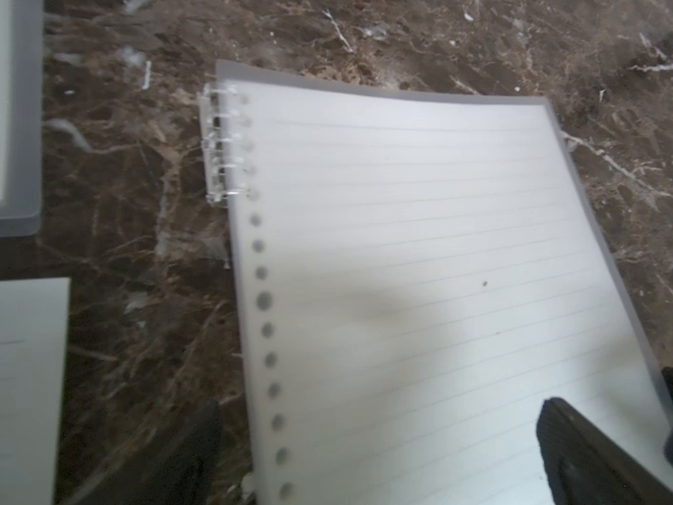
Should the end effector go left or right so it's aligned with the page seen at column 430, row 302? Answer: Right
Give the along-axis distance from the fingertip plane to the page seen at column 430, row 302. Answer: About 2.2 in
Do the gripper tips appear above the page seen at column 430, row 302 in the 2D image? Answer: No
